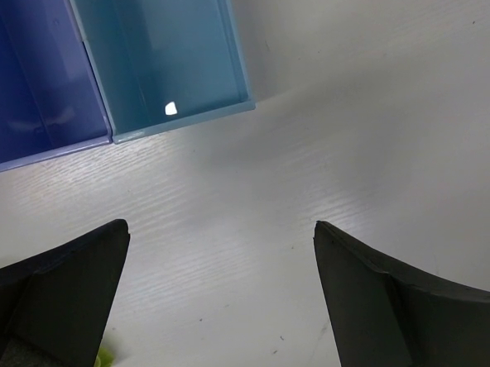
Distance between end-effector fingertips and the blue bin at (165, 53)?

138 mm

